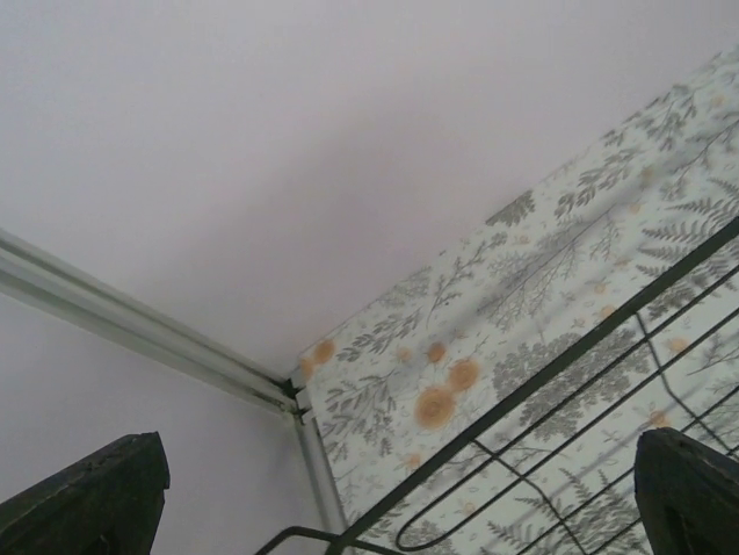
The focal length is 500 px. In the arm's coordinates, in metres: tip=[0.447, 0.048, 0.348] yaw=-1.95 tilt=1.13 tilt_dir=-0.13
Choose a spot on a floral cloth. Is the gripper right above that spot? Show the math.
Floral cloth: at (476, 322)
Going straight down, the gripper lands: below the picture
Error right in the picture ≈ -0.087 m
Error up in the picture ≈ 0.227 m
Picture right, in the arm's axes = (cos(yaw), sin(yaw)) = (cos(-1.95), sin(-1.95)) = (-0.370, -0.929)
Picture up, in the arm's axes = (-sin(yaw), cos(yaw)) = (0.929, -0.370)
Move = error right × picture right + error up × picture up = -0.087 × (-0.370, -0.929) + 0.227 × (0.929, -0.370) = (0.243, -0.003) m
Target = tip + move = (0.447, 0.048) + (0.243, -0.003) = (0.690, 0.045) m
Length of the move = √(0.243² + (-0.003)²) = 0.243 m
Lined up (within 0.02 m)? 0.243 ≥ 0.02, so no
